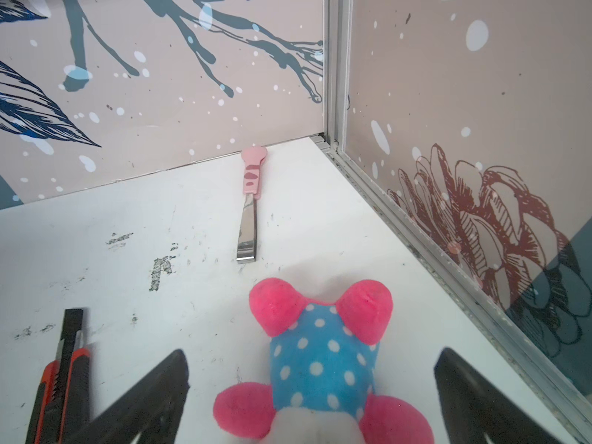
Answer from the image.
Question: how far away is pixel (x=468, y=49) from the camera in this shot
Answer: The depth is 232 millimeters.

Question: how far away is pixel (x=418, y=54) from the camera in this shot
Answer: The depth is 291 millimeters.

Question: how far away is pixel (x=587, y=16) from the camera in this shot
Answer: The depth is 151 millimeters.

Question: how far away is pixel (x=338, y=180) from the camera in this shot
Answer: The depth is 402 millimeters.

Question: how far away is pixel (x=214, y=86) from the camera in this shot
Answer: The depth is 446 millimeters.

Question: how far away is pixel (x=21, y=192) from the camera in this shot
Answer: The depth is 445 millimeters.

